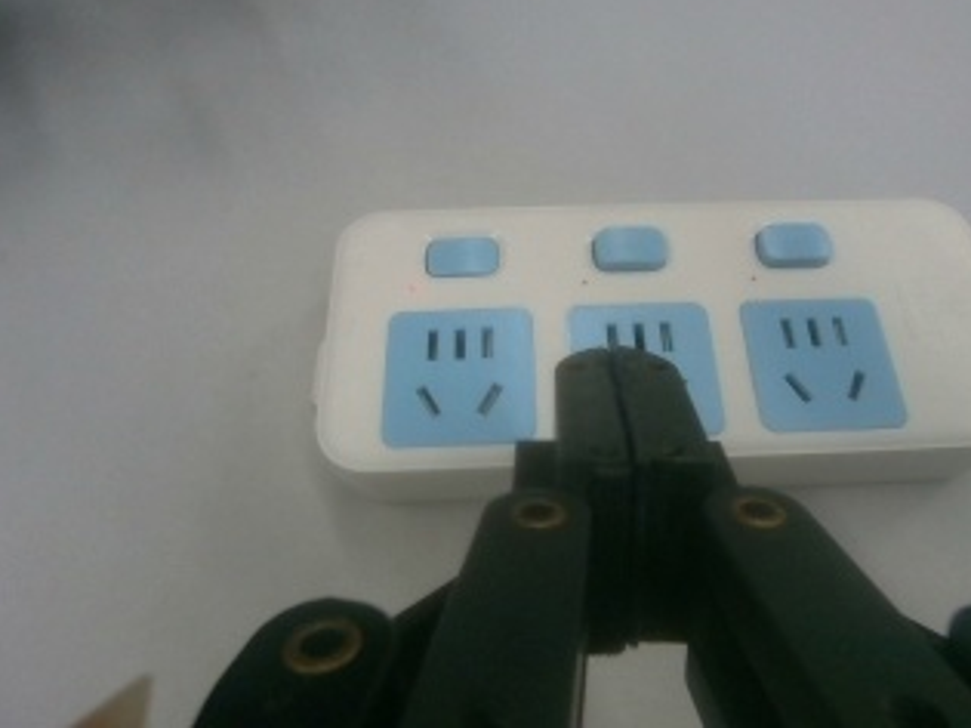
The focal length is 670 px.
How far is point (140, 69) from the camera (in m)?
0.231
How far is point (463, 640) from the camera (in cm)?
5.6
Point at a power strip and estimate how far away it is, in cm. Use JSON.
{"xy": [821, 313], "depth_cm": 16.2}
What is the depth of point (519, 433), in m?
0.148
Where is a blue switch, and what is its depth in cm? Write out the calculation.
Pixel: (630, 248)
Opposite edges: (593, 248), (667, 248)
Size in the image = 667 − 593 = 74 px
Physical size ≈ 1.8 cm
Distance = focal length × physical size ÷ size in the image = 670 × 1.8 ÷ 74 = 16.3 cm
